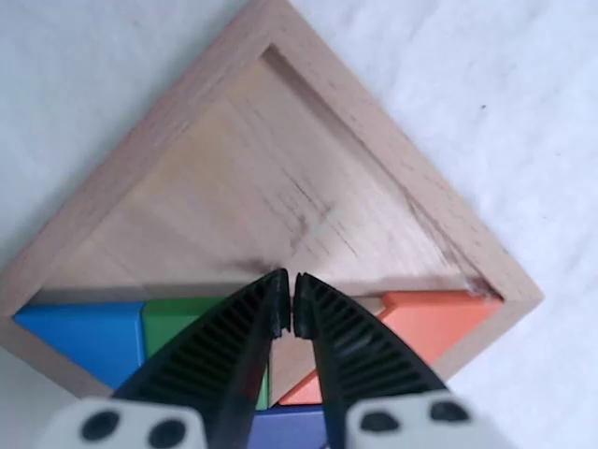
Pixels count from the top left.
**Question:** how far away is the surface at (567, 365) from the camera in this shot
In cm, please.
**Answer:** 14.6 cm

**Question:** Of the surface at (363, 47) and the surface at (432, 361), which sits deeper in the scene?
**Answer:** The surface at (432, 361)

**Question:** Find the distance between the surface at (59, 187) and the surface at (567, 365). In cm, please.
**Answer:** 16.8 cm

